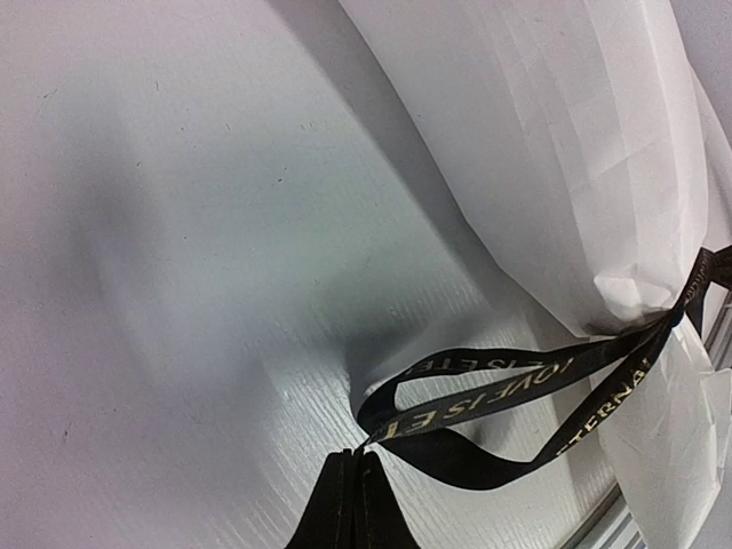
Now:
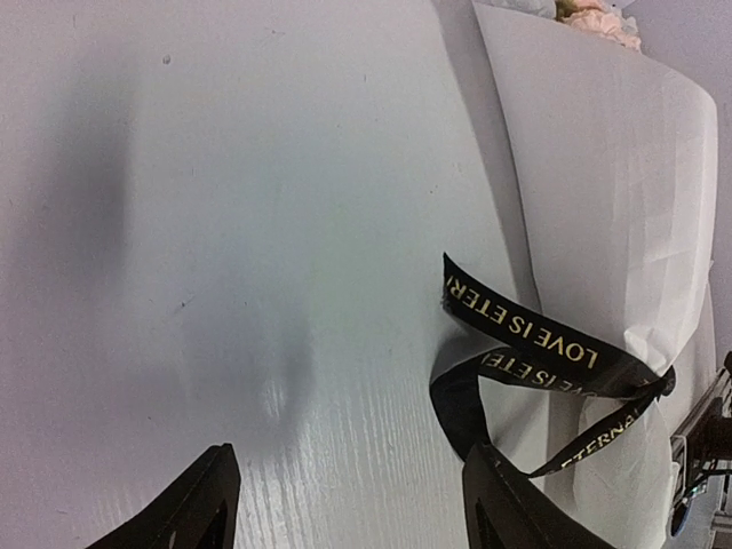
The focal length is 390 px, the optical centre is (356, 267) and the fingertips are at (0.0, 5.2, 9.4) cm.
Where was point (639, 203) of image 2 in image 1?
[552, 89]
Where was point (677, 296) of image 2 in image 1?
[660, 210]
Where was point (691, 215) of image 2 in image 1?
[642, 82]
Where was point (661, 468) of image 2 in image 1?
[696, 419]
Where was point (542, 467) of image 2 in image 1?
[539, 454]
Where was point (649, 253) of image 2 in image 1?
[593, 163]
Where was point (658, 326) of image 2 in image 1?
[642, 259]
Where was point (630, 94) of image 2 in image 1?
out of view
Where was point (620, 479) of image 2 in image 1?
[647, 441]
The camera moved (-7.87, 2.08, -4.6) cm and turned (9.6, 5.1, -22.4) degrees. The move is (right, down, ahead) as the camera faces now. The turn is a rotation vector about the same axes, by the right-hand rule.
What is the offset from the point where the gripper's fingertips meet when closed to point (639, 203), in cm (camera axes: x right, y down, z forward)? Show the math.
Match in image 1: (552, 89)
Lens distortion: too large to triangulate
Depth ≈ 16.3 cm
Right of the camera ≈ 14.7 cm
Down from the camera ≈ -3.3 cm
Offset = (right, down, depth) - fingertips = (14.7, -3.3, 16.3) - (0.0, 5.2, 9.4) = (14.7, -8.5, 6.9) cm
Between the fingers? no
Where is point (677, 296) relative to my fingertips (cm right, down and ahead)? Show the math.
Match in image 1: (660, 210)
Lens distortion: noticeable, but triangulation still works here
With the camera's turn undone = (660, 210) rotated by (-9.6, -5.1, 22.4) degrees = (599, 383)
Shift in y = 383 - 296 = 87 px
Pixels from centre = 383 - 267 = 116 px
Depth = (focal length · move down - pixels from centre · move ahead) / shift = (390 · 2.08 - 116 · (-4.6)) / 87 = (811.2 - (-533.6)) / 87 = 1344.8 / 87 = 15.5 cm
Right of the camera ≈ 16.8 cm
Down from the camera ≈ 1.5 cm
Offset = (right, down, depth) - fingertips = (16.8, 1.5, 15.5) - (0.0, 5.2, 9.4) = (16.8, -3.7, 6.1) cm
Between the fingers? no
